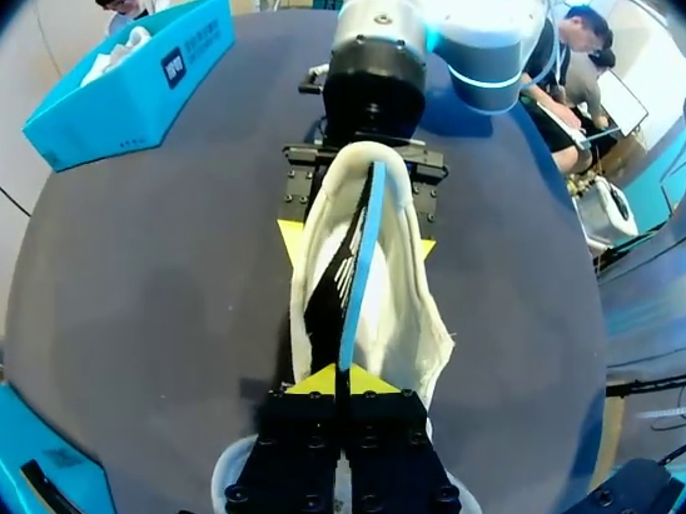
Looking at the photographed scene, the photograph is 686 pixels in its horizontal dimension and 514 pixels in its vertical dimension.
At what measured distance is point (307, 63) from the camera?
370 millimetres

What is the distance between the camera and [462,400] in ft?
0.639

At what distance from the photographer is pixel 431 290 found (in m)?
0.233

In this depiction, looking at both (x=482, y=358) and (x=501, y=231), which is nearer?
(x=482, y=358)

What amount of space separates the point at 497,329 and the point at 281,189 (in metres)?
0.260

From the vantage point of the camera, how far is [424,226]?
0.630ft

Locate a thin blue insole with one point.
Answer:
(359, 272)

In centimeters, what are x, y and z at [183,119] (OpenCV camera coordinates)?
(-23.2, -20.2, 29.6)

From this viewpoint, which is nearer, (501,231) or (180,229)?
(180,229)

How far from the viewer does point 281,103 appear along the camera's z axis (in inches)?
12.48

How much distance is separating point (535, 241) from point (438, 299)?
0.553 ft

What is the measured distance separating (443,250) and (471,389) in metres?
0.138

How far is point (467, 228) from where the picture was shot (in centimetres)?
26.4

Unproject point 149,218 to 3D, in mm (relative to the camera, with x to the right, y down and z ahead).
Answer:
(-214, -44, 234)

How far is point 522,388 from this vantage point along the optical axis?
0.657 feet

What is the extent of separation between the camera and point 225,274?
0.221 meters

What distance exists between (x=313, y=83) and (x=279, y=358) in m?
0.251

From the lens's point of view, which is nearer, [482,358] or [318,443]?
[318,443]
